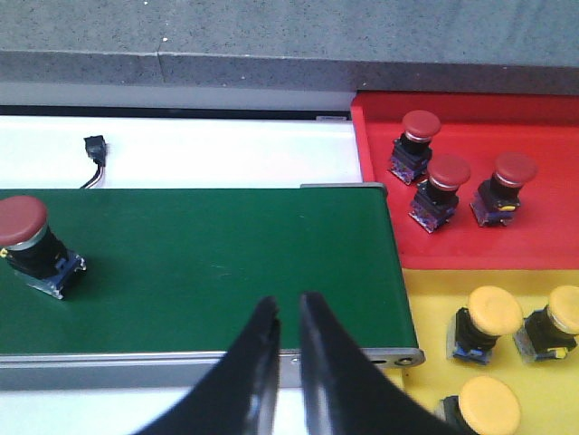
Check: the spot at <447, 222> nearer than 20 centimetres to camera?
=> No.
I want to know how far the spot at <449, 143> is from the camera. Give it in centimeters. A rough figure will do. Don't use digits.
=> Fifty-three centimetres.
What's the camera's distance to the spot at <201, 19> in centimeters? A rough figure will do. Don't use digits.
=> Fifty-two centimetres.
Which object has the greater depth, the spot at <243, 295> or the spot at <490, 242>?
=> The spot at <490, 242>.
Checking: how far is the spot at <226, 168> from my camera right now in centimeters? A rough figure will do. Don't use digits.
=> Fifty-one centimetres.
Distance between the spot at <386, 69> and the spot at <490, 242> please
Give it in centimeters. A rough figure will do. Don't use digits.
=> Twenty-one centimetres.
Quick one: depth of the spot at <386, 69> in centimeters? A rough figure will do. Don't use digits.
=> Forty-nine centimetres.
